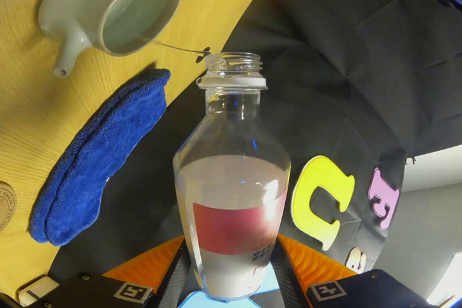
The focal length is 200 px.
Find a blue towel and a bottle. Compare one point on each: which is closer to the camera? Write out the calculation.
Blue towel: at (127, 116), depth ~ 26.6 cm
Bottle: at (231, 158), depth ~ 8.2 cm
Depths: 8.2 < 26.6
Closer to the camera: bottle
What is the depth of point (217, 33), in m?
0.41
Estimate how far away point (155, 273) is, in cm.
8.2
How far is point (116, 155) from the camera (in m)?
0.32
